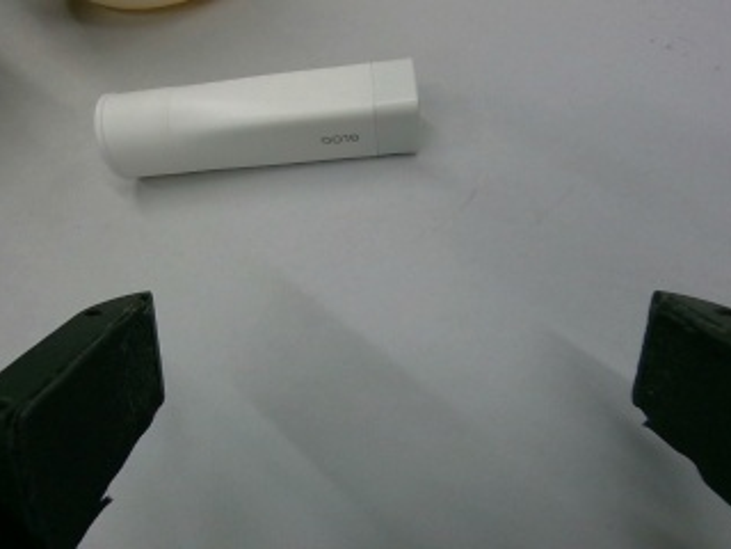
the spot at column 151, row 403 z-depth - 8 cm
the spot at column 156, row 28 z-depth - 18 cm
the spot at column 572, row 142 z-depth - 14 cm
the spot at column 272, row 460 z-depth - 11 cm
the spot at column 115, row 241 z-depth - 14 cm
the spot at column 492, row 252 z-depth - 13 cm
